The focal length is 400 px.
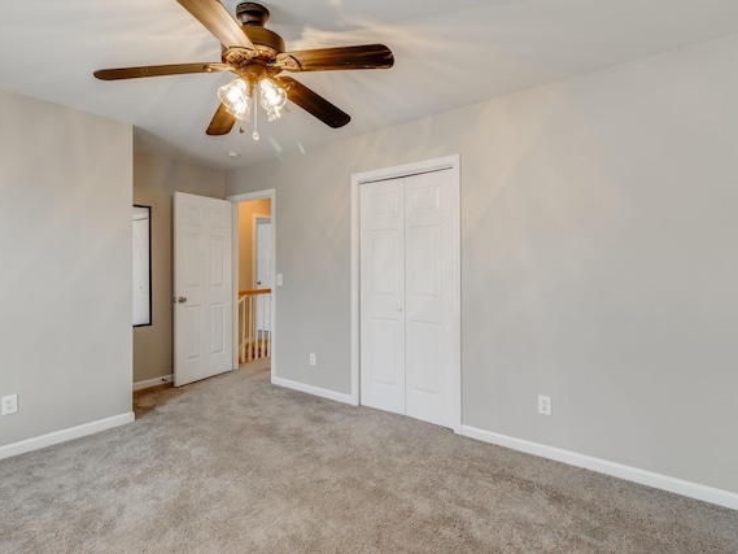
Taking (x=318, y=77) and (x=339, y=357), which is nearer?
(x=318, y=77)

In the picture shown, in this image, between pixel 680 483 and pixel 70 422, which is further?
pixel 70 422

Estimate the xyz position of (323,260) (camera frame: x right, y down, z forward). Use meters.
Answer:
(-0.43, -0.16, 3.84)

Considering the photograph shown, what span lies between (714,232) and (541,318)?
39.6 inches

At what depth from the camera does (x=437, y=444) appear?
2810mm

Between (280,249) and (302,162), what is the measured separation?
91cm

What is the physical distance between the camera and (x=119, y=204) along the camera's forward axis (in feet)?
10.6

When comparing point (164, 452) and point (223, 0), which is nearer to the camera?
point (223, 0)

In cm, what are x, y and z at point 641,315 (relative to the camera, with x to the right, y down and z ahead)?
(157, 22, 226)

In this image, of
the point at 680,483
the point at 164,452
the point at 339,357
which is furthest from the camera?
the point at 339,357

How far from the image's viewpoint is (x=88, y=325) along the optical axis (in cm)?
307

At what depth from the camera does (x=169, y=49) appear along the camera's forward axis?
2.10m

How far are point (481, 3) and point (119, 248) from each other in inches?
121

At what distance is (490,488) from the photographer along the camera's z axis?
7.33 ft

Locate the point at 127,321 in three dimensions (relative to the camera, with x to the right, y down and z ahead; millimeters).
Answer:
(-1979, 362, 3301)

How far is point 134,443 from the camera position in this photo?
286 centimetres

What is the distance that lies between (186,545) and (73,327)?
2.00 meters

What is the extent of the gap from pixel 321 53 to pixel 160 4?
763mm

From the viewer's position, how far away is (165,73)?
177 centimetres

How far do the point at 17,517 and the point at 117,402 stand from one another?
48.5 inches

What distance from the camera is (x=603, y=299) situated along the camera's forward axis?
238cm

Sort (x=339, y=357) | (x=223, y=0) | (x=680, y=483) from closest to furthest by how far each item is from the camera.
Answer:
(x=223, y=0) → (x=680, y=483) → (x=339, y=357)

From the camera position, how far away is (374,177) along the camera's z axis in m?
3.46
